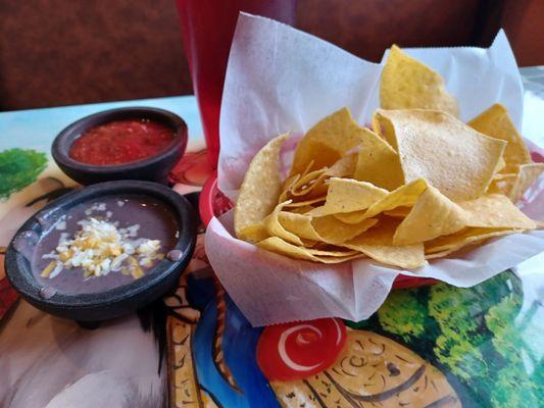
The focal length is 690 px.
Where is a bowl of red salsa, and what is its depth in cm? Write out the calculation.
Location: (121, 145)
Edge pixels: (52, 154), (187, 137)
Span in the image = √((187 − 52)² + (154 − 137)²) = 136 px
Actual span ≈ 11.4 cm
Distance = focal length × actual span ÷ span in the image = 690 × 11.4 ÷ 136 = 57.8 cm
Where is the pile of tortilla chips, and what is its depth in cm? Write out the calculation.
Location: (391, 181)
Edge pixels: (235, 211), (526, 150)
Span in the image = √((526 − 235)² + (211 − 150)²) = 297 px
Actual span ≈ 20.5 cm
Distance = focal length × actual span ÷ span in the image = 690 × 20.5 ÷ 297 = 47.6 cm
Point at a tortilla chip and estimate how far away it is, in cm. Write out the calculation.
Location: (444, 152)
Edge pixels: (376, 112), (491, 179)
Span in the image = √((491 − 376)² + (179 − 112)²) = 133 px
Actual span ≈ 9.2 cm
Distance = focal length × actual span ÷ span in the image = 690 × 9.2 ÷ 133 = 47.7 cm
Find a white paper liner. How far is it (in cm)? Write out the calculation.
Location: (295, 103)
Edge pixels: (249, 320), (408, 51)
Span in the image = √((408 − 249)² + (320 − 51)²) = 312 px
Actual span ≈ 23.0 cm
Distance = focal length × actual span ÷ span in the image = 690 × 23.0 ÷ 312 = 50.9 cm
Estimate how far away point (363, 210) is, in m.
0.449
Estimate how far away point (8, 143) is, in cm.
65.5
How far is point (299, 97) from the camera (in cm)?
53.6
